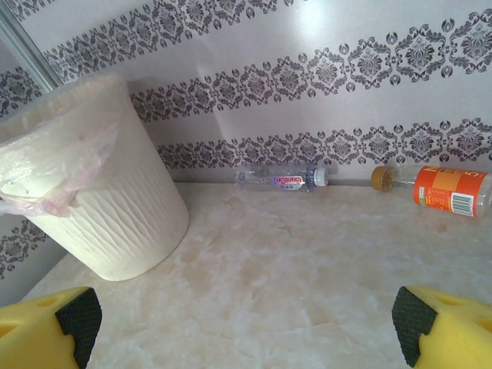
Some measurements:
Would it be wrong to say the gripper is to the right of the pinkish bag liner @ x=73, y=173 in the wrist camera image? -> No.
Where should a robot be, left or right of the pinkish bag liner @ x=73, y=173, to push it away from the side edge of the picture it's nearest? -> Left.
